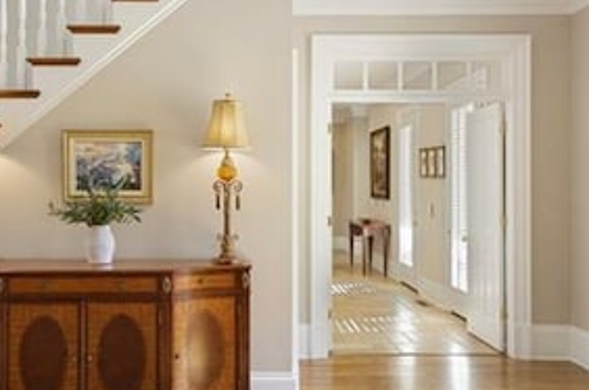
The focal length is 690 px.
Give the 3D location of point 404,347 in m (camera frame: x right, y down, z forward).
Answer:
(0.90, 1.28, 5.91)

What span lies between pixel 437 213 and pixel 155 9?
17.0 feet

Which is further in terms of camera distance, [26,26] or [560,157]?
[560,157]

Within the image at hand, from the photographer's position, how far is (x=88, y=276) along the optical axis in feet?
11.1

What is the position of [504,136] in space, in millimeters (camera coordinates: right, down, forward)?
(1675, -470, 5815)

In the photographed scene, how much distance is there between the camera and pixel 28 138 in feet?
12.8

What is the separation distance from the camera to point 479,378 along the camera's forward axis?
4986 mm

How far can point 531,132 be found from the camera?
5.63 m

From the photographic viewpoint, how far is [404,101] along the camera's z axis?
5.75 meters

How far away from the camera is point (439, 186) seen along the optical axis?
26.9ft

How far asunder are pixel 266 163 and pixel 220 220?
0.43 metres

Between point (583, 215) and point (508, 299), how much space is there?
87 centimetres

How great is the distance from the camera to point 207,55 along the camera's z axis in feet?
13.2

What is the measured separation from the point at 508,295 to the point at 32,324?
384 cm

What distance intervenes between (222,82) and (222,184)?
0.61 metres

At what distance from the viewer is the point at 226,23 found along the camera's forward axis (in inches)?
158

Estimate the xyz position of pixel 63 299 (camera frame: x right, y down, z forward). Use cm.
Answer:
(-116, 52, 337)

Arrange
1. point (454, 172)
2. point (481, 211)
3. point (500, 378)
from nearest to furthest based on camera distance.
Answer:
1. point (500, 378)
2. point (481, 211)
3. point (454, 172)

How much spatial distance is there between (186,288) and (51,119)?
1.33 metres

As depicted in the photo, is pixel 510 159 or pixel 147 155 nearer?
pixel 147 155

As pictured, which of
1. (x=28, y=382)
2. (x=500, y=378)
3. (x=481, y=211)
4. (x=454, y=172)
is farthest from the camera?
(x=454, y=172)

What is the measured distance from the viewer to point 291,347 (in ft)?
13.2

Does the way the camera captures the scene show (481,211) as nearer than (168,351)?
No
